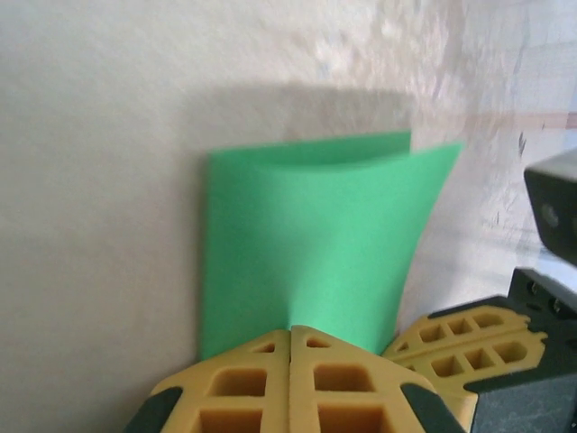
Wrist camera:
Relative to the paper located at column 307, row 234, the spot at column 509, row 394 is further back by 1.1 inches.
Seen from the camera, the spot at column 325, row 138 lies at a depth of 3.8 inches.
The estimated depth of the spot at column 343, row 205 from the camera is 3.7 inches.
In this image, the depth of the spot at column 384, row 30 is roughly 4.2 inches.
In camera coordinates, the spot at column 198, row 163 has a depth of 2.7 inches.
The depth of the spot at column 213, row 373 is 2.7 inches.
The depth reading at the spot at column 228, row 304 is 3.1 inches.
